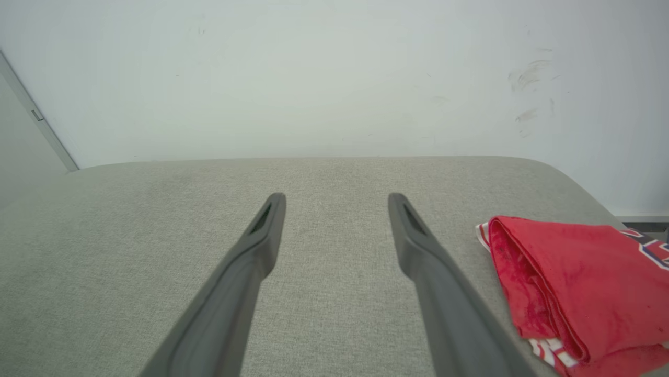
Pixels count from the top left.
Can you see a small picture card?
no

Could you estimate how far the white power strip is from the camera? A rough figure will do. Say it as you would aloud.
not in frame

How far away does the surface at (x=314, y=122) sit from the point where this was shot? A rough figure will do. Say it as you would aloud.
sixty-seven centimetres

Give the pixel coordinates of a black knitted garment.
not in the image

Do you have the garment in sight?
yes

